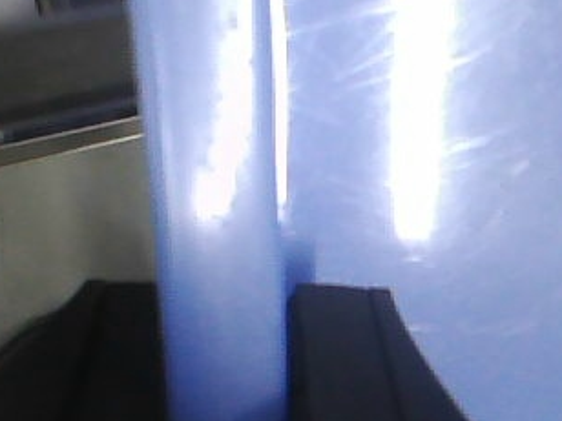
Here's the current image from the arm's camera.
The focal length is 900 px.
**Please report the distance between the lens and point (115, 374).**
9.2cm.

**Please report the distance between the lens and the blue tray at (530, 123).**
13.8cm.

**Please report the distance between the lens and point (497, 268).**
14.9cm.

